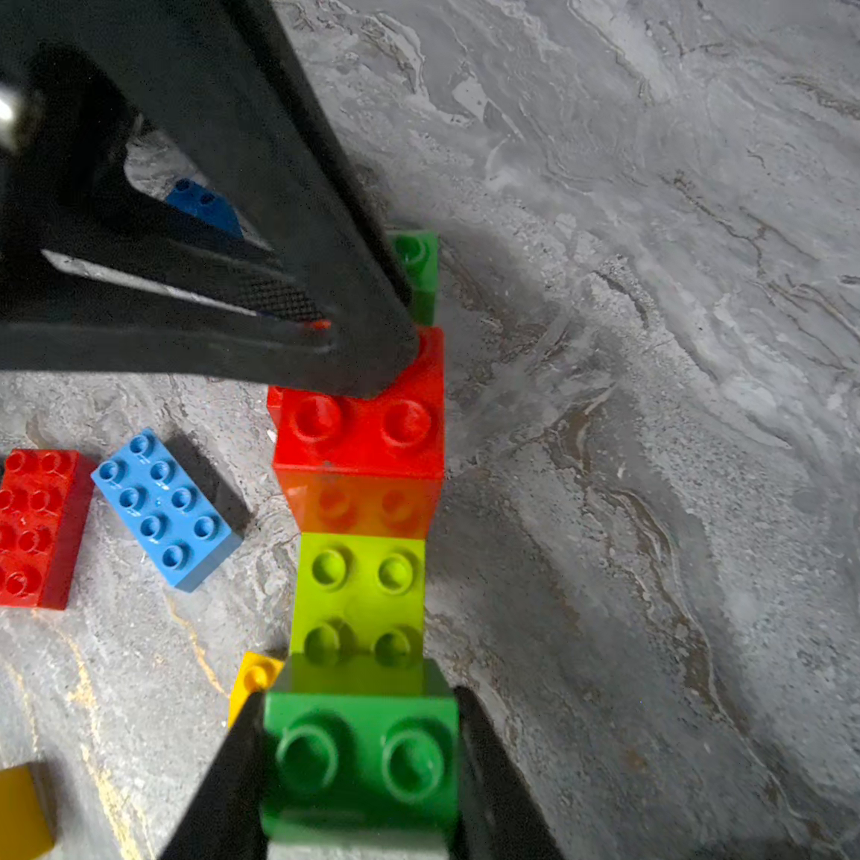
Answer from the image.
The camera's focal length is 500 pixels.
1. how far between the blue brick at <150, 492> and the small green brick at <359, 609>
Around 14.3 cm
